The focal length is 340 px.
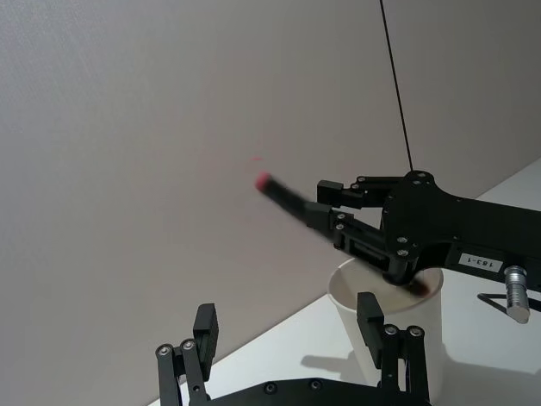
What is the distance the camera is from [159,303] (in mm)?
367

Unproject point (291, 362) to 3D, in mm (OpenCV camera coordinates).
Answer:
(23, 174, 371)

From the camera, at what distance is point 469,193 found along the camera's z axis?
58.7 centimetres

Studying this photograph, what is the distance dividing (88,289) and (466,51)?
2.013ft

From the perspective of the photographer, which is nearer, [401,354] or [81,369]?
[401,354]

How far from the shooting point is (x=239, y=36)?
0.36m

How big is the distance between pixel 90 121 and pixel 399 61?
39.8 cm

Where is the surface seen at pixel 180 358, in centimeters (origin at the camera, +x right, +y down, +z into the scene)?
(-4.0, 6.9, 15.2)

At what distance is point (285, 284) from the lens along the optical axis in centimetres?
43.9

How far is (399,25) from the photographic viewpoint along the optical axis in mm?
455

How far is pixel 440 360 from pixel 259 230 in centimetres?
22.4

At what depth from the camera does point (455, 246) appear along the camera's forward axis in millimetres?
182

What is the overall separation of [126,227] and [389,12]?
0.43 meters

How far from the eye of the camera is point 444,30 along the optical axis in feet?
1.62

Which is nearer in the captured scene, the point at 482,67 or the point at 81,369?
the point at 81,369

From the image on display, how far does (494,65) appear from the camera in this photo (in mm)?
558

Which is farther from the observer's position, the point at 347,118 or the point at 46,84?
the point at 347,118

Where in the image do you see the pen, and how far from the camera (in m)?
[293,202], 0.225 m
